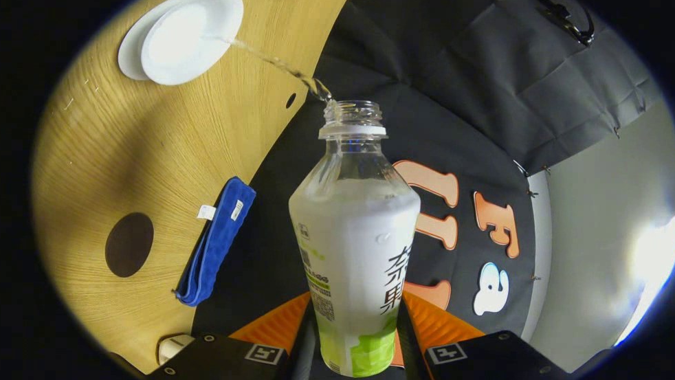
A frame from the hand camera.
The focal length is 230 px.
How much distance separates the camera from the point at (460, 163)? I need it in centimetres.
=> 77.4
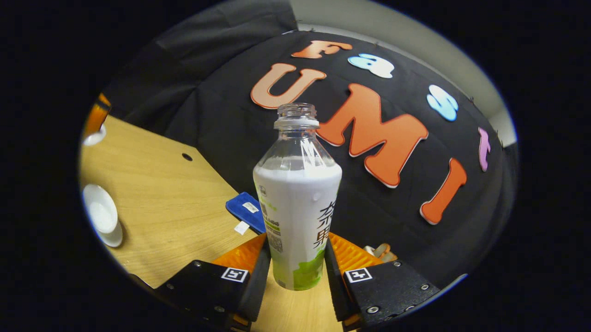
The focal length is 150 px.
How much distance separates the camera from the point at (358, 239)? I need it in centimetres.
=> 45.5
